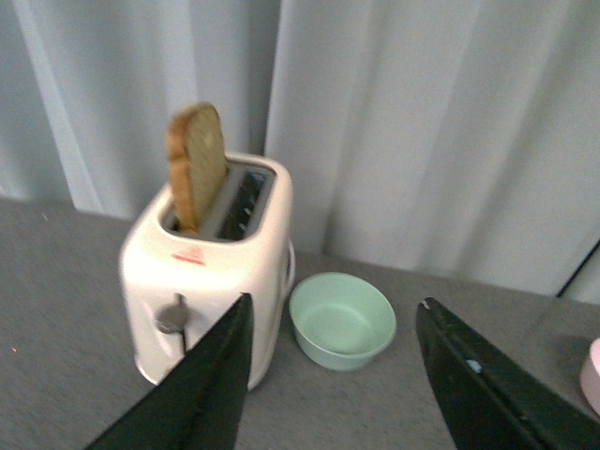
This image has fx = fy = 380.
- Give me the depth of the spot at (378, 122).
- 44.9 centimetres.
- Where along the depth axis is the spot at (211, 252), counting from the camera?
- 29.9 centimetres.
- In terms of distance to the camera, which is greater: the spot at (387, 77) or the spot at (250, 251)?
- The spot at (387, 77).
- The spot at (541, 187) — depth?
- 47.2 centimetres.
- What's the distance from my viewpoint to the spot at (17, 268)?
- 47.9 centimetres.
